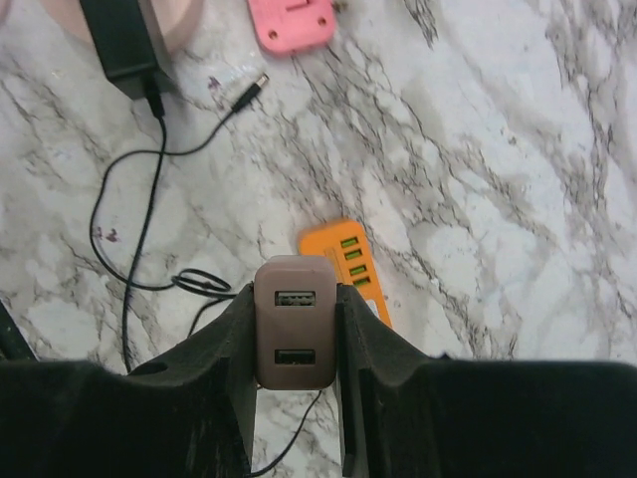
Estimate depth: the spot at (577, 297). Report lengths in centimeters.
Maybe 35.4 centimeters.
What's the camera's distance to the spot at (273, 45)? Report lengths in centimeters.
I'd say 27.4 centimeters.
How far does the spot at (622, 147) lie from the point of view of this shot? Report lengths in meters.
I'd say 0.341 meters.
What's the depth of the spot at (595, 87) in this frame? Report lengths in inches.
13.0 inches.
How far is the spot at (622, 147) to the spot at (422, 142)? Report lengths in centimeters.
roughly 18.7 centimeters
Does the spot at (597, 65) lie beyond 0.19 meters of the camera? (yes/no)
yes
